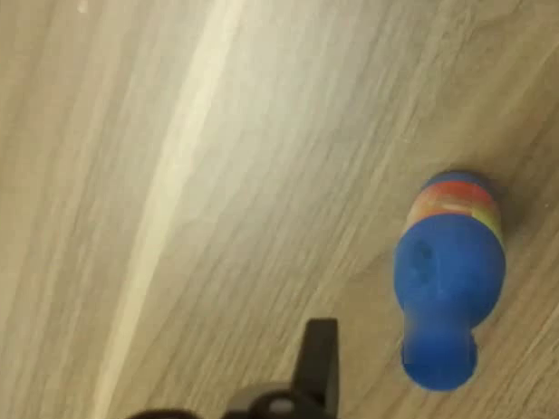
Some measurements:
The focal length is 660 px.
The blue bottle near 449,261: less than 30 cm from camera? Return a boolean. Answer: True
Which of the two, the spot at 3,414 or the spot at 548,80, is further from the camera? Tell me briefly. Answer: the spot at 3,414
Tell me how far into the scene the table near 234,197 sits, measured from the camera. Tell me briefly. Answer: Roughly 26.9 cm.
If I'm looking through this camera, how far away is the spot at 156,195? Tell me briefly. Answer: Roughly 27.9 cm from the viewpoint.
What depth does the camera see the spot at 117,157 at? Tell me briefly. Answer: It's 27.9 cm away.
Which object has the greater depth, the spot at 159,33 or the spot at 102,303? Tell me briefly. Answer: I'd go with the spot at 102,303.
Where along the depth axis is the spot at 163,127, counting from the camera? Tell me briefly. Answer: 26.8 cm, roughly.
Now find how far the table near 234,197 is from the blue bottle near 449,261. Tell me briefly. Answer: About 11.8 cm.
